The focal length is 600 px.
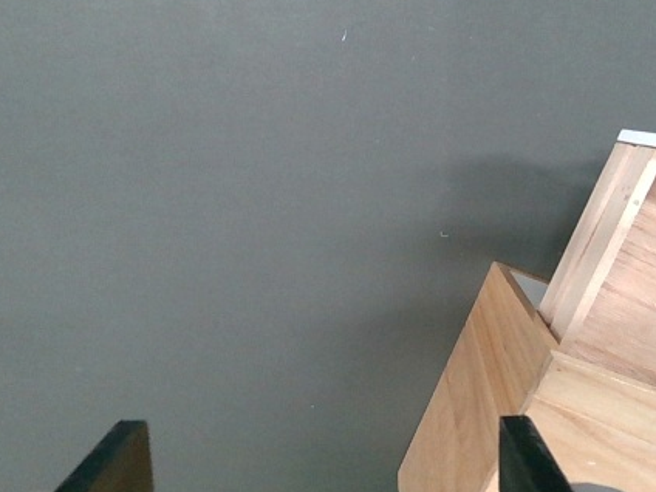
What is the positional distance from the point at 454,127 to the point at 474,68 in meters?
0.055

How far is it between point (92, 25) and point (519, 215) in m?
0.430

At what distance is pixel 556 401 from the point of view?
379 millimetres

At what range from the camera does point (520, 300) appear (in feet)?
1.544

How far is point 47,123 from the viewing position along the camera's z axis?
576mm

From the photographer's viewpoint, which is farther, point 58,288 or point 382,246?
point 58,288

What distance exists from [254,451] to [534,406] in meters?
0.368

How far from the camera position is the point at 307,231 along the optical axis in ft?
1.916

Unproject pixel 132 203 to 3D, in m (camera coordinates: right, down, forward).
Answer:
(-0.188, -0.041, 0.591)

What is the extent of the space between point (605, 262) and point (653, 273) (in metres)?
0.076

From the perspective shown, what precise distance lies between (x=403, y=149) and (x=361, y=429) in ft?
0.982

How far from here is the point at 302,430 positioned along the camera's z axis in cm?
64.7

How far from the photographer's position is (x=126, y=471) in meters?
0.141

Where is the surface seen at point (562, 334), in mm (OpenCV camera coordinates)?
(163, 62, 407)

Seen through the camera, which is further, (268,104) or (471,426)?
(268,104)

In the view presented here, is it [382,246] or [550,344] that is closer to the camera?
[550,344]

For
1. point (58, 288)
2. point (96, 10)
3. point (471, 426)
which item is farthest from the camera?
point (58, 288)

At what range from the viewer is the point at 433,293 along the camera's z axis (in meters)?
0.590

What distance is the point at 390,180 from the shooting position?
0.563m

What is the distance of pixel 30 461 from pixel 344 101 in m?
0.525

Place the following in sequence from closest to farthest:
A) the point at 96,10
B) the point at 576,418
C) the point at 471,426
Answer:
the point at 576,418 → the point at 471,426 → the point at 96,10

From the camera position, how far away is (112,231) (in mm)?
601

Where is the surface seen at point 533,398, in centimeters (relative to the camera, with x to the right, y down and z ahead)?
(13.3, 9.8, 38.1)
